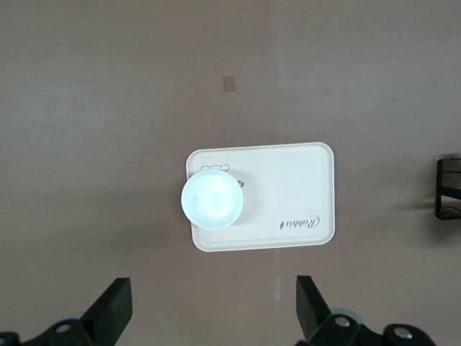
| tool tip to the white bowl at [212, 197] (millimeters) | 416 |
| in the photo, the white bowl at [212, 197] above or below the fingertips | above |
